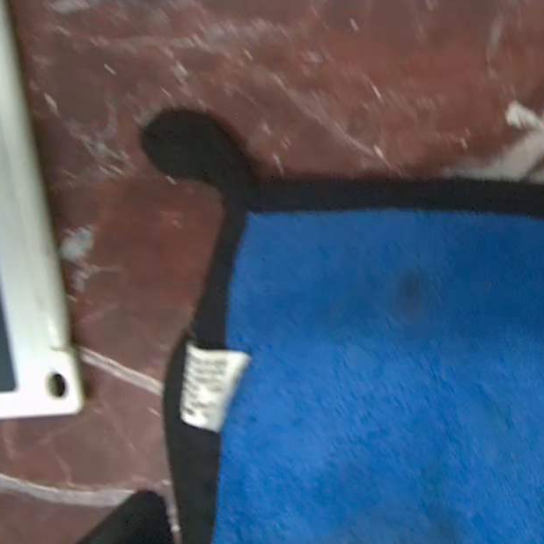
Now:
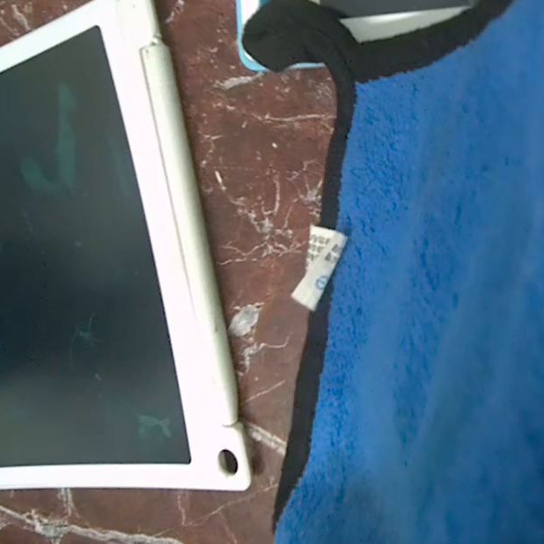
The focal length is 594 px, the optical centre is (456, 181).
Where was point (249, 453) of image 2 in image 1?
[81, 377]
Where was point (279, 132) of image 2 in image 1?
[113, 55]
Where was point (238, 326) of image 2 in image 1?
[70, 249]
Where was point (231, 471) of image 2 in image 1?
[60, 394]
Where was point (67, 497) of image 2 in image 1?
out of view
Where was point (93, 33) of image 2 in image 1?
out of view
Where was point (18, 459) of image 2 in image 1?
out of view
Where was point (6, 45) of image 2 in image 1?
out of view
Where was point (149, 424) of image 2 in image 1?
out of view
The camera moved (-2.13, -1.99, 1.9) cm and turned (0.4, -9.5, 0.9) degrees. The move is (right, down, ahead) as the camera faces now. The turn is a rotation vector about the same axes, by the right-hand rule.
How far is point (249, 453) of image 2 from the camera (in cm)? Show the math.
Match in image 1: (81, 377)
Lens distortion: small, but non-square pixels can throw off triangulation
Depth by eye ≈ 19.7 cm
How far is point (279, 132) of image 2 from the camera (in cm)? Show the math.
Match in image 1: (113, 55)
Lens distortion: small, but non-square pixels can throw off triangulation
Depth by eye ≈ 18.4 cm
